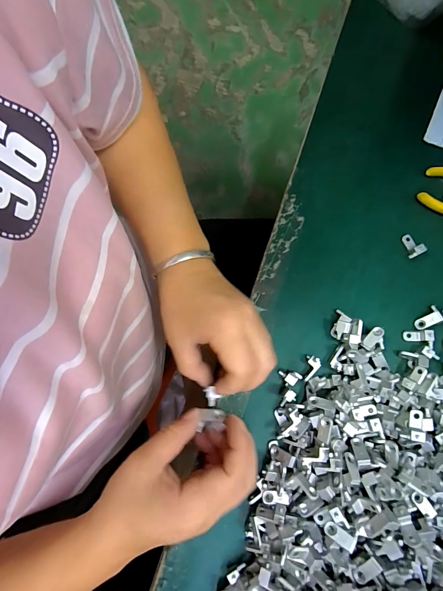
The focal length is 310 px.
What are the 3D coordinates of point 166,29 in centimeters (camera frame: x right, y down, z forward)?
(-22.5, -108.7, 134.8)

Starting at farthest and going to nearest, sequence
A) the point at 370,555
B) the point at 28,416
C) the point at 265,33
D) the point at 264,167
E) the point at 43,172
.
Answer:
the point at 265,33, the point at 264,167, the point at 370,555, the point at 28,416, the point at 43,172

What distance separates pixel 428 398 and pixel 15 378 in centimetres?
30.1

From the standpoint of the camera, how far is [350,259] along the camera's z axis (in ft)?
0.989

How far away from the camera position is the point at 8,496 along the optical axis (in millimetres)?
178

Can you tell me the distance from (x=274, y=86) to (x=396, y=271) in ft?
3.961

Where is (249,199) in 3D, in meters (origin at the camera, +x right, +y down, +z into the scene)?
(0.097, -0.329, 1.106)

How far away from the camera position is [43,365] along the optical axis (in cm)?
18.8

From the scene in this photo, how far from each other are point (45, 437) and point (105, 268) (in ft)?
0.369

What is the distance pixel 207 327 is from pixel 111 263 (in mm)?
79

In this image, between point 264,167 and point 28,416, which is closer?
point 28,416

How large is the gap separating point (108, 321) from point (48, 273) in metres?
0.063

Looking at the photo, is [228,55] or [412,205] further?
[228,55]

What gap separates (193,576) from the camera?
0.830 feet

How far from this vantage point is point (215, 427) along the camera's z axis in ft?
0.825

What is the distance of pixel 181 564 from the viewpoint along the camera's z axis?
0.255 metres

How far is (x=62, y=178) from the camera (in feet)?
0.546

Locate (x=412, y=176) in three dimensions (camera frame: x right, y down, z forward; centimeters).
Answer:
(19.3, -11.9, 31.9)

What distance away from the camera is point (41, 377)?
0.621 feet

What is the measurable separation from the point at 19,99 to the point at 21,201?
0.135 feet

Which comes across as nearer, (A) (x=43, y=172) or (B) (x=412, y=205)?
(A) (x=43, y=172)

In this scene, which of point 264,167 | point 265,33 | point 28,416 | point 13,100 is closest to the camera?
point 13,100

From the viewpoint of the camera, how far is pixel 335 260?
11.93 inches
